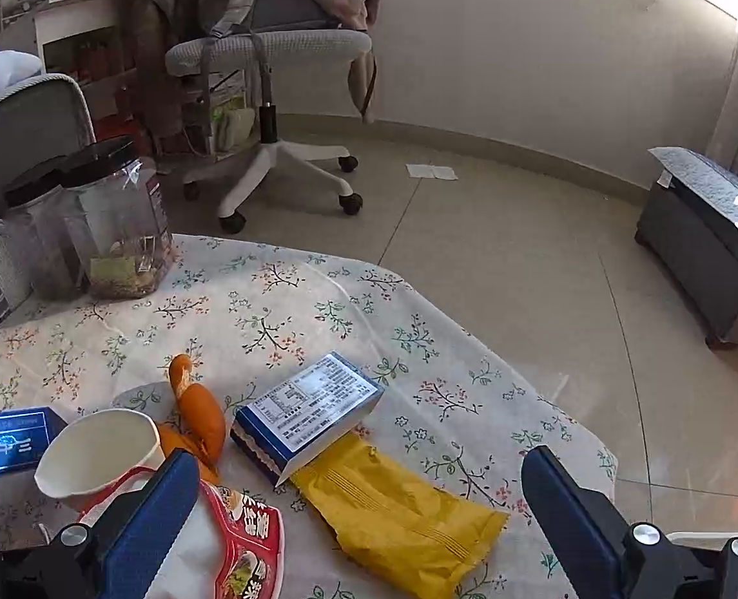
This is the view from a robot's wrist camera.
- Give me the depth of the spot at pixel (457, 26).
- Approx. 126.6 centimeters
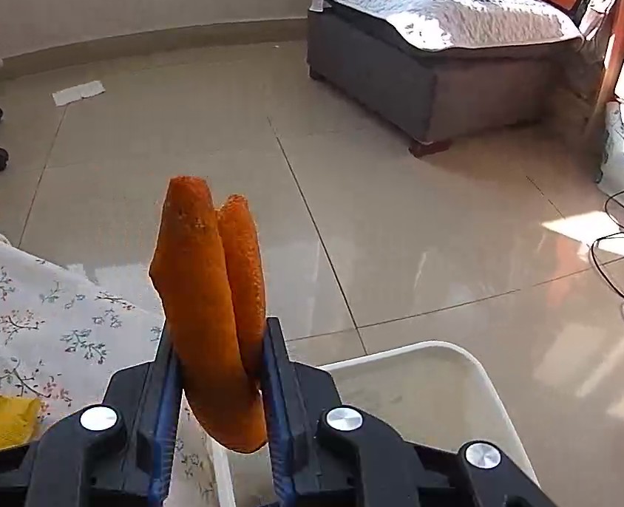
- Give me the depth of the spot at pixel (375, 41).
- Approx. 102.0 centimeters
